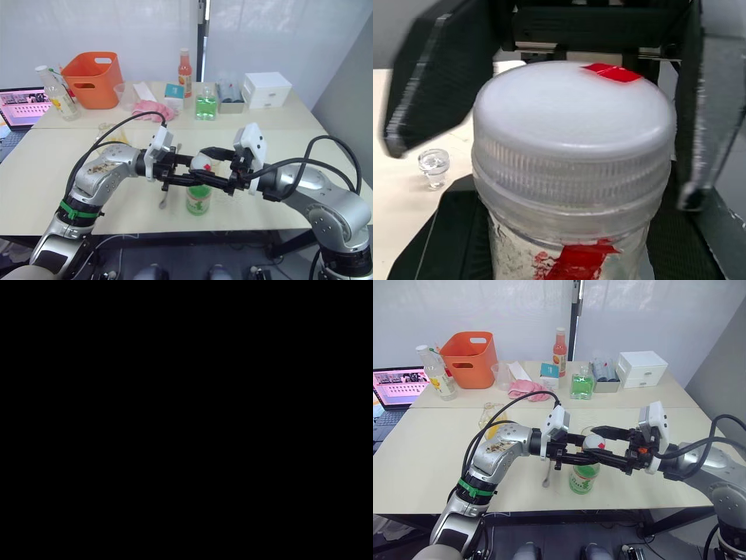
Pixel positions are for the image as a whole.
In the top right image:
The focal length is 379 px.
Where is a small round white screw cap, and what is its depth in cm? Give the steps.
Pixel: (572, 125)
Edge pixels: (472, 147), (671, 152)
Size in pixels = √((671 - 472)² + (152 - 147)²) = 199 px
True size ≈ 3.3 cm
Distance = focal length · true size / size in pixels = 379 · 3.3 / 199 = 6.3 cm
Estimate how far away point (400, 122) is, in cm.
7.2
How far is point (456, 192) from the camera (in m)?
0.072
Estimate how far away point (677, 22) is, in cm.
10.4
